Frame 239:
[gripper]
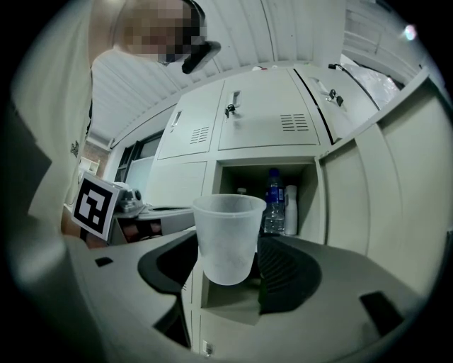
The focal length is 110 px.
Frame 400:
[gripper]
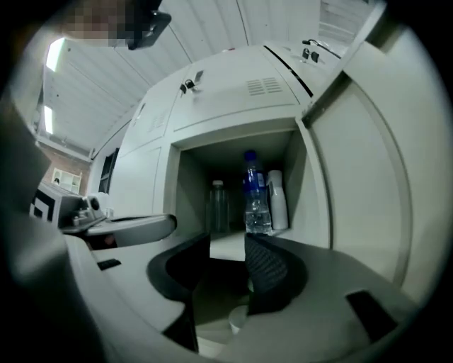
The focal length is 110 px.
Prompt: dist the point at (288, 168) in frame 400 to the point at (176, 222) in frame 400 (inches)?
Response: 12.3 inches

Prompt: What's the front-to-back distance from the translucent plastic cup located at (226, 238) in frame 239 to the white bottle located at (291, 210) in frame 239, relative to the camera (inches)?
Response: 12.0 inches

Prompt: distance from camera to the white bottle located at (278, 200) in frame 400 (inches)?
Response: 12.9 inches

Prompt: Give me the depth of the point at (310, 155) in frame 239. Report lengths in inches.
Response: 7.8 inches

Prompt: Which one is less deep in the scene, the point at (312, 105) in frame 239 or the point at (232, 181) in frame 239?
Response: the point at (312, 105) in frame 239

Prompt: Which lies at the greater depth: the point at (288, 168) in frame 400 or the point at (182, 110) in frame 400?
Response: the point at (288, 168) in frame 400

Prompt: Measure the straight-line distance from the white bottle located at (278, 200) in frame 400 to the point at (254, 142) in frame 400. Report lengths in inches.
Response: 7.8 inches

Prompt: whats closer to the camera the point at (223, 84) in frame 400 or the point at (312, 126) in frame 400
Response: the point at (312, 126) in frame 400

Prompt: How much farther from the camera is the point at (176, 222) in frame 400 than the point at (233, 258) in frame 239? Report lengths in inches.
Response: 2.3 inches

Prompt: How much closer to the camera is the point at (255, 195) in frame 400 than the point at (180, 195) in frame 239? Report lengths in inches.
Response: 1.6 inches

